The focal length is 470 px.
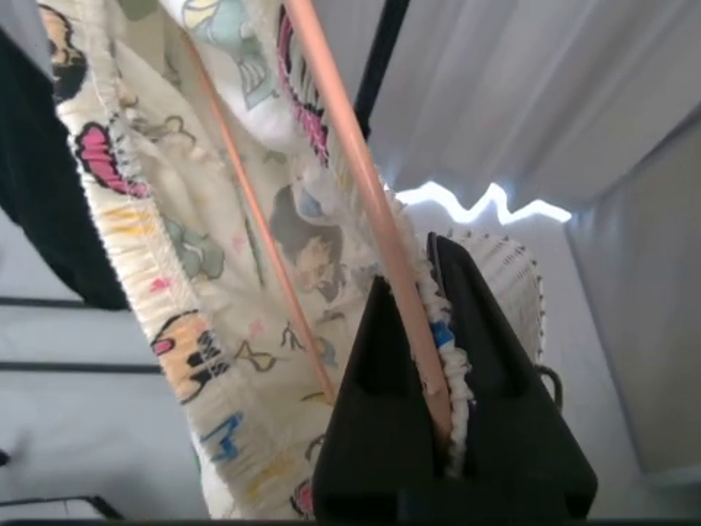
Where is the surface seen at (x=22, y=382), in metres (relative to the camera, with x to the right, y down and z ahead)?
(-0.672, 0.245, 1.009)

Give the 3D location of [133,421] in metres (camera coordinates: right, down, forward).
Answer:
(-0.454, 0.334, 1.023)

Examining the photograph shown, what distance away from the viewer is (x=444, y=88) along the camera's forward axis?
45.31 inches

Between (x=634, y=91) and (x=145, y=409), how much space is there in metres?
1.368

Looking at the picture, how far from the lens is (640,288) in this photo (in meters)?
1.312

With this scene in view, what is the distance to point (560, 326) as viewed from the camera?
1400mm

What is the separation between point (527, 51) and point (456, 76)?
170 millimetres

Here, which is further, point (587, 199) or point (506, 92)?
point (587, 199)

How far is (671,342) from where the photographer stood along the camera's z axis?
1.206 m

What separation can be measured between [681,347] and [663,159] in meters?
0.519

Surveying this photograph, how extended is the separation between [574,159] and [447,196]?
392mm

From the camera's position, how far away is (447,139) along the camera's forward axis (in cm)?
130.2

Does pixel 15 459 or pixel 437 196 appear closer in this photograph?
pixel 15 459

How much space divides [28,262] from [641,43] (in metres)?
1.486

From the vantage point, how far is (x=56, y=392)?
1.015 meters

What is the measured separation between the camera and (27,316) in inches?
41.96

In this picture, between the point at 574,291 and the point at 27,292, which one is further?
the point at 574,291

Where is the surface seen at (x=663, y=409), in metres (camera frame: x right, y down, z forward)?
(0.850, 0.398, 1.213)

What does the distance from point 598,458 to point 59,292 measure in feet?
4.693

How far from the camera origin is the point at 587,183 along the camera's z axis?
1437 millimetres

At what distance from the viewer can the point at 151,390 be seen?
1054mm
